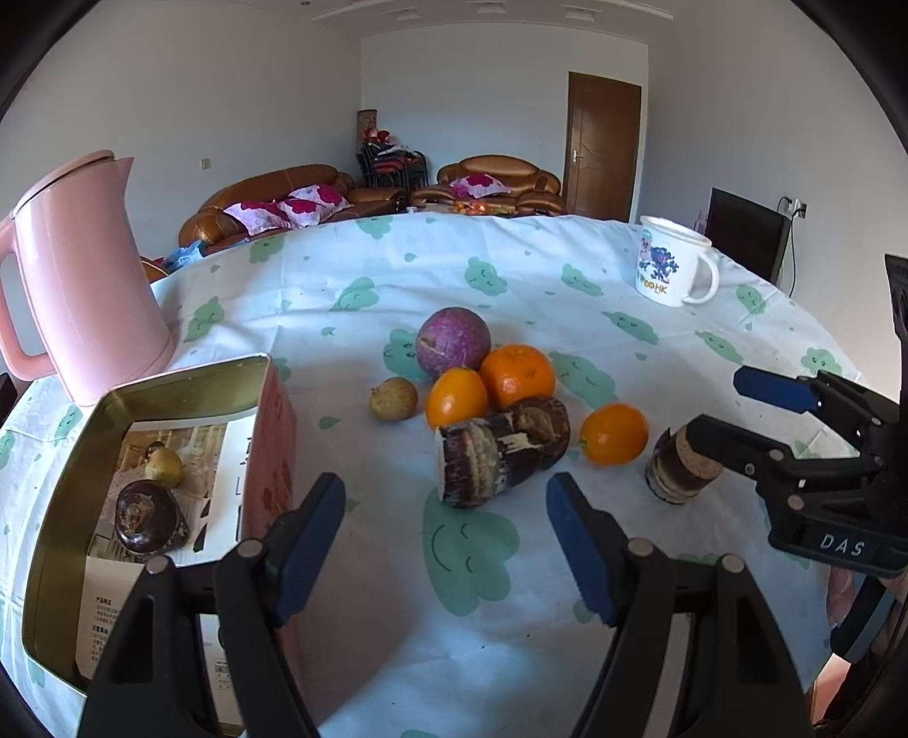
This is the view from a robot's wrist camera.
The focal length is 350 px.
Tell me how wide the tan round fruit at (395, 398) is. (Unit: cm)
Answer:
2.8 cm
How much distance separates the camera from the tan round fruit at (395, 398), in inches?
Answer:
7.8 in
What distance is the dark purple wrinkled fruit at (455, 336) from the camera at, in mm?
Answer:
211 mm
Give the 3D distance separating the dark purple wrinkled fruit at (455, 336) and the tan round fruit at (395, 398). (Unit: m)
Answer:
0.052 m
